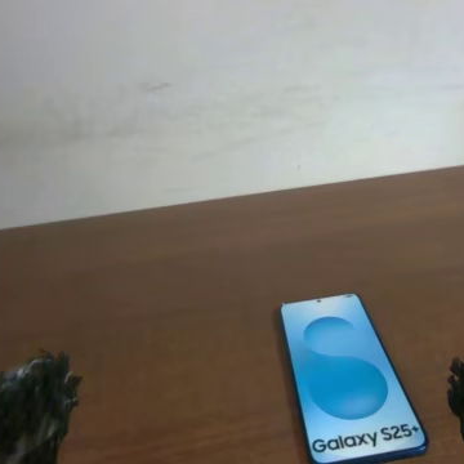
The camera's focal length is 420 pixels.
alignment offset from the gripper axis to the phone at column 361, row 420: Right by 2.4 inches; down by 6.3 inches
